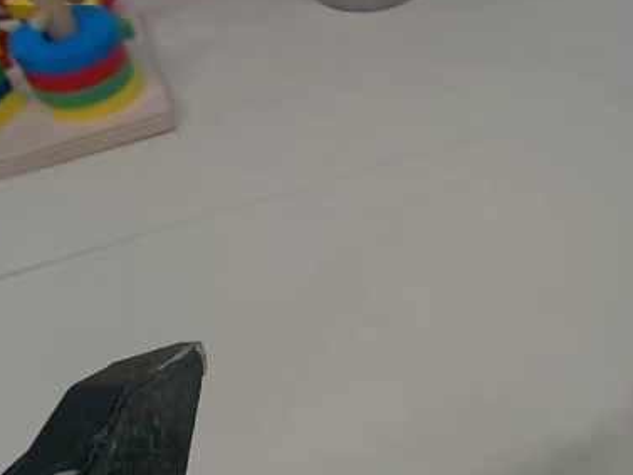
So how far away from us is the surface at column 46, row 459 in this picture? about 6.7 cm
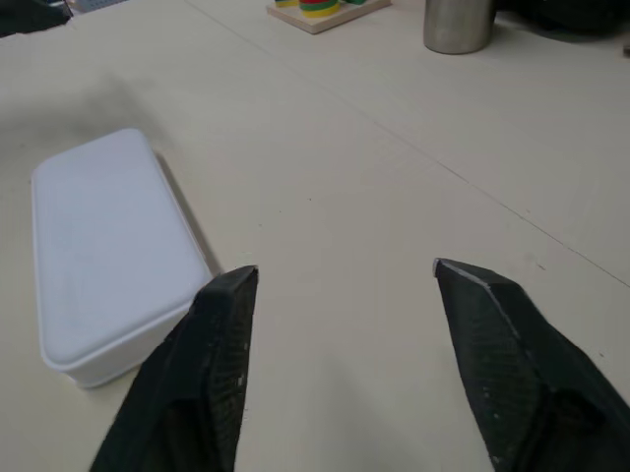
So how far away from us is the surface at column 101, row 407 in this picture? about 18.6 cm
